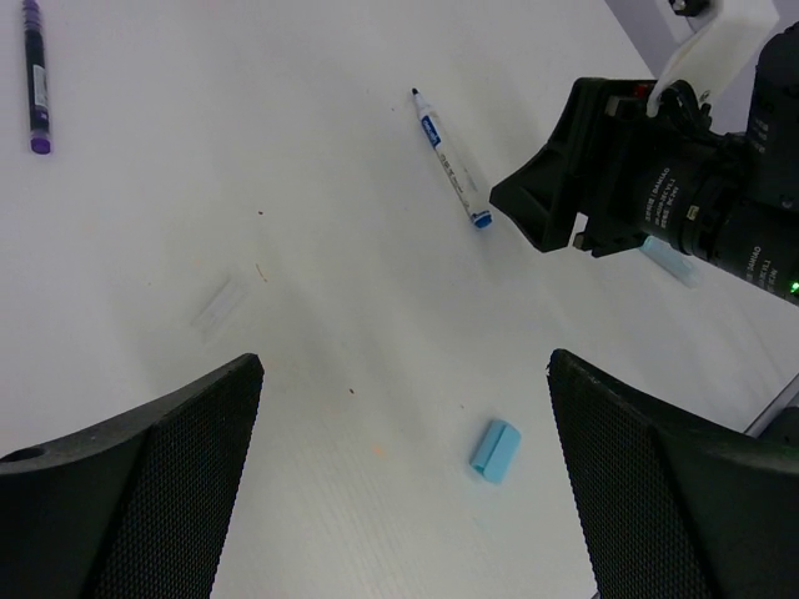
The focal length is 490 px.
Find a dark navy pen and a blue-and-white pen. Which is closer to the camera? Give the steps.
Dark navy pen: at (34, 43), depth ~ 30.6 cm
Blue-and-white pen: at (476, 205), depth ~ 42.1 cm
Compare the depths: 30.6 < 42.1
Closer: dark navy pen
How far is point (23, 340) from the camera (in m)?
0.26
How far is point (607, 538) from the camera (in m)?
0.11
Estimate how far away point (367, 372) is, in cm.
33.0
